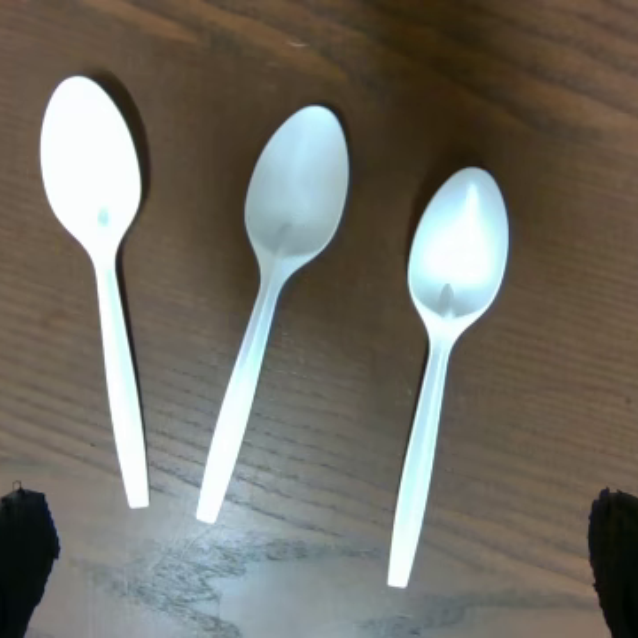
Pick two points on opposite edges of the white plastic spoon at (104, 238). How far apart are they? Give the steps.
Actual size ≈ 14.5 cm
Opposite edges: (72, 79), (145, 442)
Size in the image = sqrt((145 - 72)^2 + (442 - 79)^2) = 370 px
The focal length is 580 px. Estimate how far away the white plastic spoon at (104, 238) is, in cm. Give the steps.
Depth = focal length * actual size / size in the image = 580 * 14.5 / 370 = 22.7 cm
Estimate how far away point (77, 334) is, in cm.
23.2
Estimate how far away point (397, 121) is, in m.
0.233
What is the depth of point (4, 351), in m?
0.231
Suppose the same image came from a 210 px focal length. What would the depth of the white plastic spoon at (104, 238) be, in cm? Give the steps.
Depth = focal length * actual size / size in the image = 210 * 14.5 / 370 = 8.2 cm
